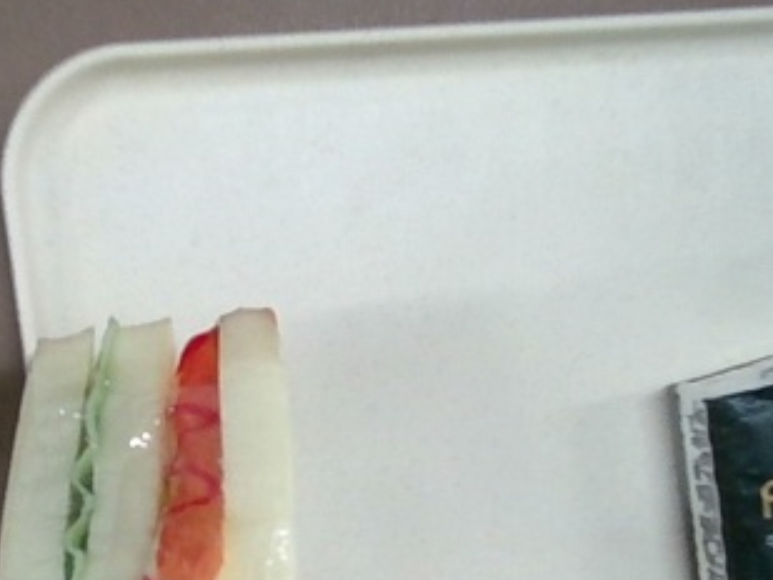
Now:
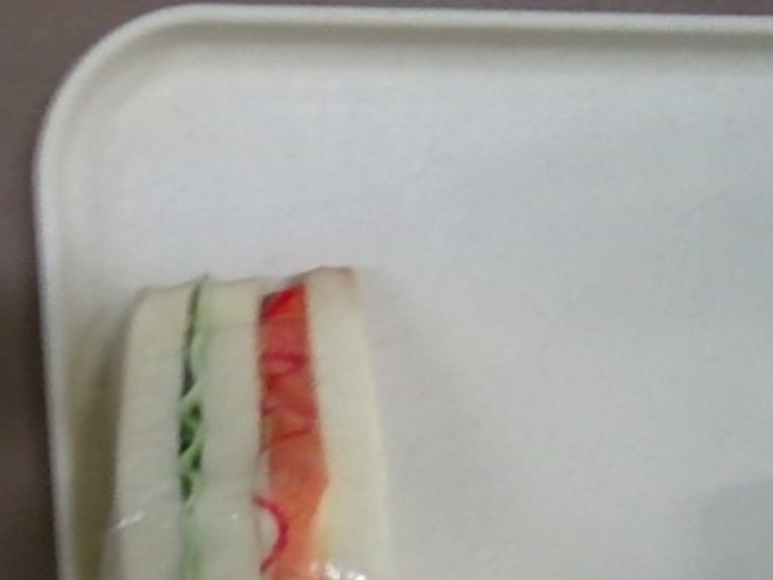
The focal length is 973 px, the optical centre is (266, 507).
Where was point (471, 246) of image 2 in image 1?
[357, 218]
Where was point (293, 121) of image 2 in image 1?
[204, 129]
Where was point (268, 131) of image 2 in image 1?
[184, 138]
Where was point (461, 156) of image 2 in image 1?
[341, 147]
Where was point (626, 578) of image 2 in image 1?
[516, 486]
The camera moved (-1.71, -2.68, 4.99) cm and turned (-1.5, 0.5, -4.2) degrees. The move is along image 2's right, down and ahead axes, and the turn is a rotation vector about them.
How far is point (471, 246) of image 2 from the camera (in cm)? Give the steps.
Match in image 1: (357, 218)
Lens distortion: small
Without the rotation = (357, 218) rotated by (1.5, -0.5, 4.2) degrees = (371, 198)
Disparity in x = 371 - 471 = -100 px
Pixels from centre = 371 - 266 = 105 px
Depth = (focal length * move right - pixels from centre * move ahead) / disparity = (973 * (-1.71) - 105 * 4.99) / (-100) = (-1663.83 - 523.95) / (-100) = -2187.78 / (-100) = 21.9 cm
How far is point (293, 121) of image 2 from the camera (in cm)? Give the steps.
Match in image 1: (204, 129)
Lens distortion: small
Without the rotation = (204, 129) rotated by (1.5, -0.5, 4.2) degrees = (224, 95)
Disparity in x = 224 - 293 = -69 px
Pixels from centre = 224 - 266 = -42 px
Depth = (focal length * move right - pixels from centre * move ahead) / disparity = (973 * (-1.71) - (-42) * 4.99) / (-69) = (-1663.83 - (-209.58)) / (-69) = -1454.25 / (-69) = 21.1 cm
